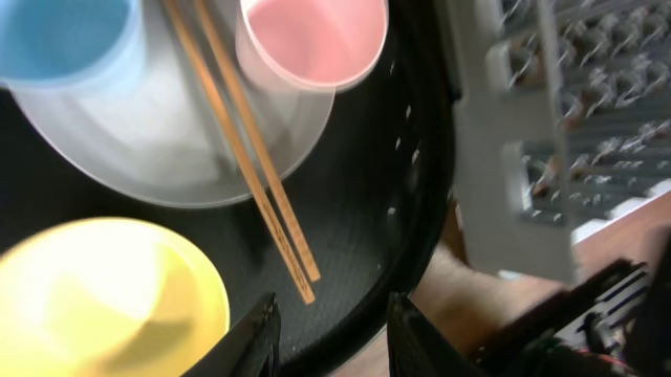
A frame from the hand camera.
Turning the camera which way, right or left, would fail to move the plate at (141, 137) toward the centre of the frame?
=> right
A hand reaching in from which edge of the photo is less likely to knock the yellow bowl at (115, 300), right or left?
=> right
